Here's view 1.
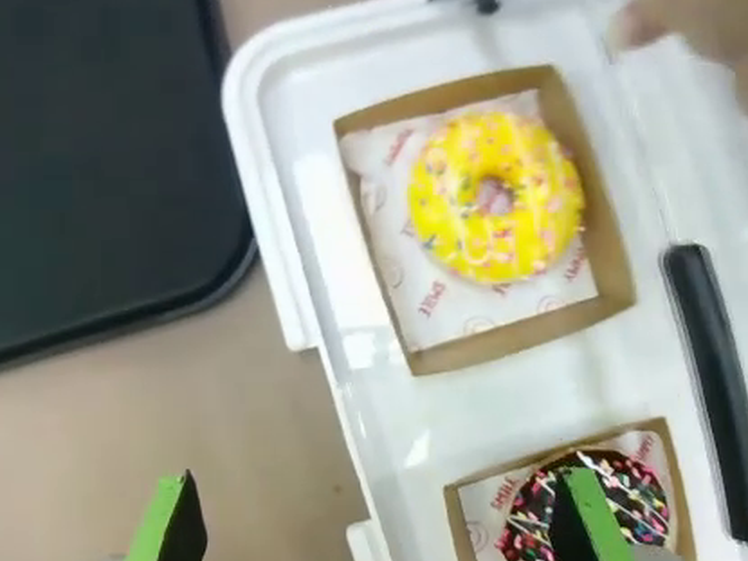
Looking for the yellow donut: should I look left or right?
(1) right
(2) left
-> 1
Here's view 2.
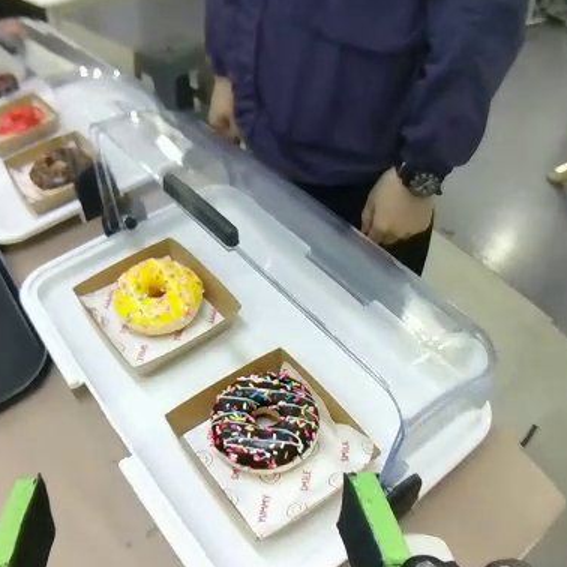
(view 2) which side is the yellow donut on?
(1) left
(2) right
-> 1
